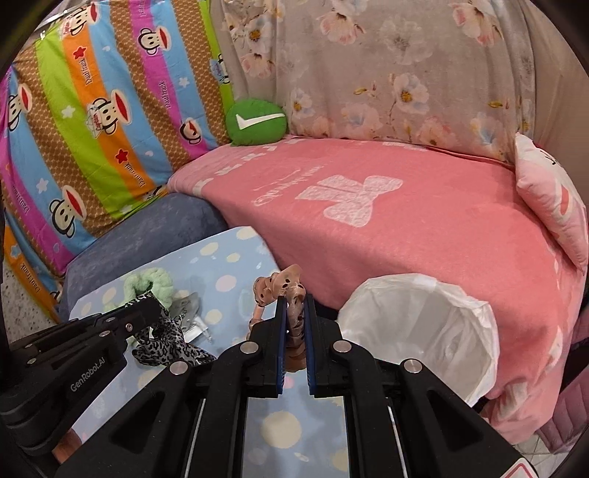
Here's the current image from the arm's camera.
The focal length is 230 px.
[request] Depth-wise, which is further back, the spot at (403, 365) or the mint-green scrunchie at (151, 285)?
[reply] The mint-green scrunchie at (151, 285)
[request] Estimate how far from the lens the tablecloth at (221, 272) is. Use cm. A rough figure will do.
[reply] 48 centimetres
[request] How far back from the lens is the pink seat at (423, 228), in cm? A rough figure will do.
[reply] 42 centimetres
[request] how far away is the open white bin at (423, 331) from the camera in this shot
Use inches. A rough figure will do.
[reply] 15 inches
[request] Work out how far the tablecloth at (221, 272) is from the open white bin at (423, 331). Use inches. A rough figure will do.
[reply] 18 inches
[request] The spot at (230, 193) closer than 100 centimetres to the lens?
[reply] Yes
